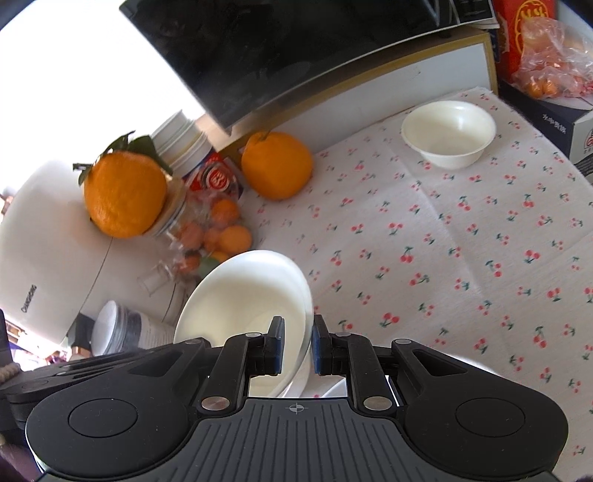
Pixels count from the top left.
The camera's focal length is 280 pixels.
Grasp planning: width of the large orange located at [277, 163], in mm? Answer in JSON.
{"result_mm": 95}
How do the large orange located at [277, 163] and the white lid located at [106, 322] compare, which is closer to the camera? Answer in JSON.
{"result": "white lid"}
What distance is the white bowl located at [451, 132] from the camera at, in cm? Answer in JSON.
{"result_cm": 29.0}
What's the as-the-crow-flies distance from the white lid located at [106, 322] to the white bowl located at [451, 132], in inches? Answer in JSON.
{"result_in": 18.7}
